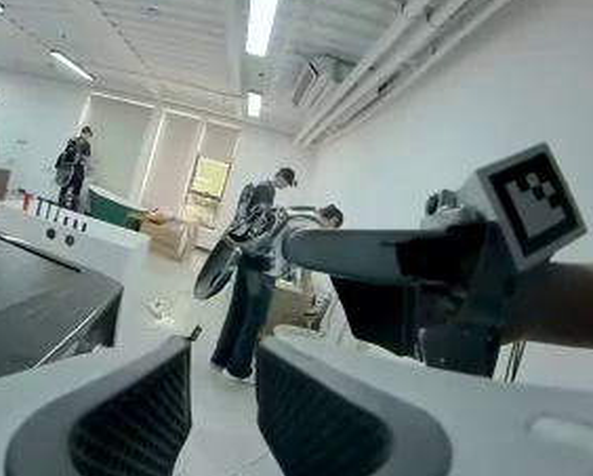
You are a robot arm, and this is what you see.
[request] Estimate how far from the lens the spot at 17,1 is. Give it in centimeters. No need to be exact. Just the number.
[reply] 219
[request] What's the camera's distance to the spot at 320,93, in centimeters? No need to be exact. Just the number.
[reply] 355
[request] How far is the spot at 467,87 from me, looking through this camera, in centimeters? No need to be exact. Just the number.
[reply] 183
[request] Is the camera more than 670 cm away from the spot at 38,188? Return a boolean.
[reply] false
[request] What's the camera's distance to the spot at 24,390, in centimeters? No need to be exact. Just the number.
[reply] 6
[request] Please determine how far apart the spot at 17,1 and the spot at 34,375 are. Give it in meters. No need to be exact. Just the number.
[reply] 4.74
